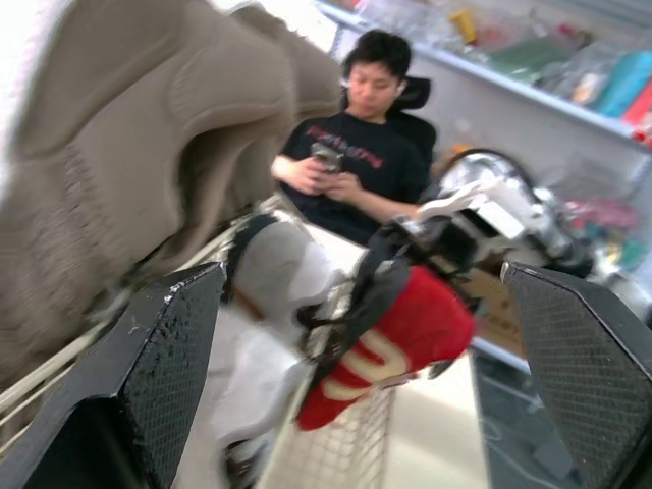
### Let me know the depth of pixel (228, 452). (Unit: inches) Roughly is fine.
~5 inches

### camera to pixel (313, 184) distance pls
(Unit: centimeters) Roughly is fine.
~101 centimeters

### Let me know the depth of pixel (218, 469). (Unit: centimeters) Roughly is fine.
~14 centimeters

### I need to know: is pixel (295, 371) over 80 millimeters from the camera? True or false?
True

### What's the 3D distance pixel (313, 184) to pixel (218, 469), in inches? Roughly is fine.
~36 inches

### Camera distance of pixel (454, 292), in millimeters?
~275 millimeters

